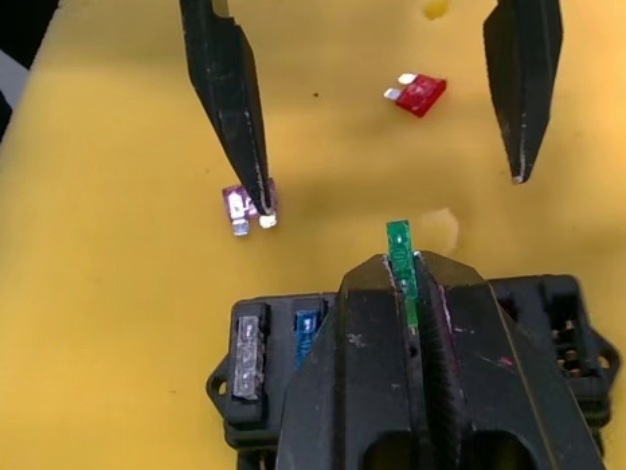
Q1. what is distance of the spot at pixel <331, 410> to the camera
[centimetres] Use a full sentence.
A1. The distance between the lens and the spot at pixel <331, 410> is 6.2 centimetres.

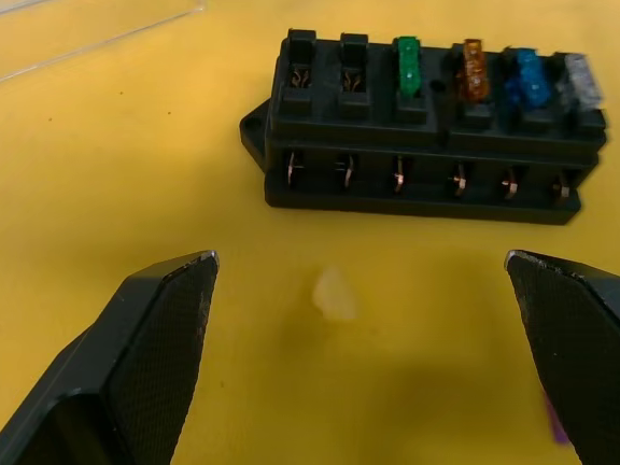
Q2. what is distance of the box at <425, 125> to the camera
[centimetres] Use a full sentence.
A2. The distance between the lens and the box at <425, 125> is 10.9 centimetres.

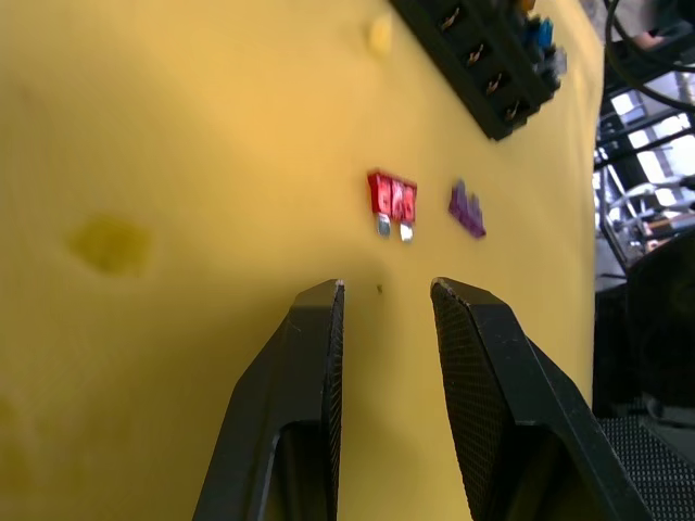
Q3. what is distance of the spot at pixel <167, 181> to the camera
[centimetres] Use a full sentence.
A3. The distance between the lens and the spot at pixel <167, 181> is 8.7 centimetres.

